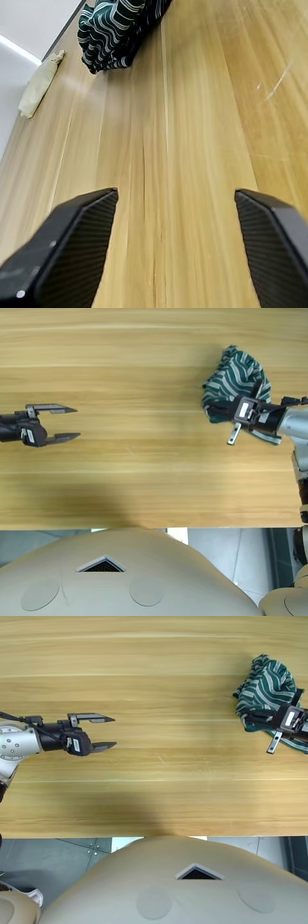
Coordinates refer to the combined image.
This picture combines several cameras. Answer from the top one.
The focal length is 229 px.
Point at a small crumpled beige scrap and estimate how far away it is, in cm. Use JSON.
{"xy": [40, 84], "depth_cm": 68.0}
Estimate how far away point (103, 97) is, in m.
0.384
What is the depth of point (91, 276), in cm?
7.5
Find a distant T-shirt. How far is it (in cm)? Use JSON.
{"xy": [124, 12], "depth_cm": 29.3}
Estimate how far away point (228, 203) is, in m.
0.163
